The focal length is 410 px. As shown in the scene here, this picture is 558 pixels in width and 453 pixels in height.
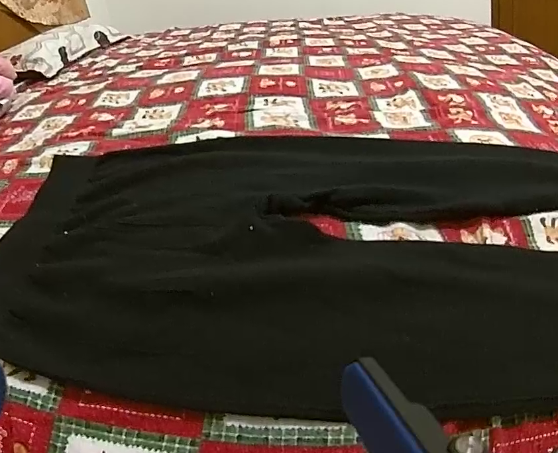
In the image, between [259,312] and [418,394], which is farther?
[259,312]

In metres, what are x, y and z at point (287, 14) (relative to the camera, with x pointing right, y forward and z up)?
(0.115, 2.195, 1.249)

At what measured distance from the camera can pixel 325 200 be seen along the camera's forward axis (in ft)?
1.13

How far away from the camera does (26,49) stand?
0.95 m

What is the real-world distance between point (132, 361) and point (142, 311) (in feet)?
0.12

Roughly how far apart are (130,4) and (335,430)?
2534 mm

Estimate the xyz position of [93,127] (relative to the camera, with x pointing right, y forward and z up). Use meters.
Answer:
(-0.277, 0.559, 0.156)

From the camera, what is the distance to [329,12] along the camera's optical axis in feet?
7.21

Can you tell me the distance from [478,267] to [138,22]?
2457 millimetres

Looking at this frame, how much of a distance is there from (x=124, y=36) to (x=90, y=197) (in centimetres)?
133.3

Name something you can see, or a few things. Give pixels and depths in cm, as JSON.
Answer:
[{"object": "red patterned bedspread", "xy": [316, 91], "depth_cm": 65.2}]

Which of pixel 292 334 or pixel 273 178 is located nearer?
pixel 292 334

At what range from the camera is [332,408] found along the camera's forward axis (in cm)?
21.6

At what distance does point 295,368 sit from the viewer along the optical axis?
0.766 ft

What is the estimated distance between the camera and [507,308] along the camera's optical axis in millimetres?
249

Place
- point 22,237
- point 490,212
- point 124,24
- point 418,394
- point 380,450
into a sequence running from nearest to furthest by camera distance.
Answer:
point 380,450 → point 418,394 → point 22,237 → point 490,212 → point 124,24

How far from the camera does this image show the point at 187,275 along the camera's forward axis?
276 mm

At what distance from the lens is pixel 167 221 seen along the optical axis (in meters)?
0.31
